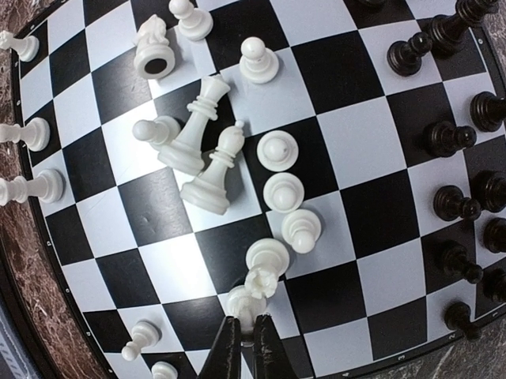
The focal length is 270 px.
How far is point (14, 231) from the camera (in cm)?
16.2
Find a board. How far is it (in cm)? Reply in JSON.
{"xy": [357, 305], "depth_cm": 11.0}
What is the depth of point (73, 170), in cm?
12.5
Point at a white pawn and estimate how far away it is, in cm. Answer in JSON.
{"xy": [255, 66], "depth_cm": 9.8}
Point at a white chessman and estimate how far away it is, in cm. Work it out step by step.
Pixel: (206, 193)
Edge pixels: (202, 208), (228, 127)
Size in the image = sqrt((228 - 202)^2 + (208 - 127)^2) = 85 px
Physical size ≈ 3.2 cm
Distance from the camera = focal length * physical size / size in the image = 270 * 3.2 / 85 = 10.2 cm
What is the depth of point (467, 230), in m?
0.097
